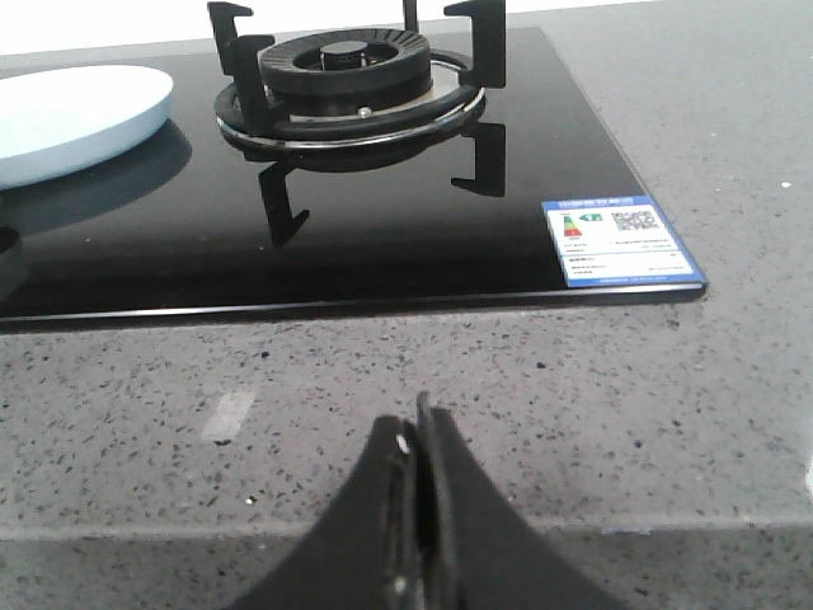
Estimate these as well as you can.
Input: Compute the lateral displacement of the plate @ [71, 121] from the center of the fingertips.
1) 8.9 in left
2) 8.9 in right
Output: 1
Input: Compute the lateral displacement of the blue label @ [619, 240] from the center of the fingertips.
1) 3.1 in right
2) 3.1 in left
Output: 1
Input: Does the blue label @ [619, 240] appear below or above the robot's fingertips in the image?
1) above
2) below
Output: 1
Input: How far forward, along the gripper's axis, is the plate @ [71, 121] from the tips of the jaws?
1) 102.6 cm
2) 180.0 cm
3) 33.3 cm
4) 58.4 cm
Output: 3
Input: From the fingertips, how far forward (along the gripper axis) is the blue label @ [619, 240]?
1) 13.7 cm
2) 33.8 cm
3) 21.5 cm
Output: 1
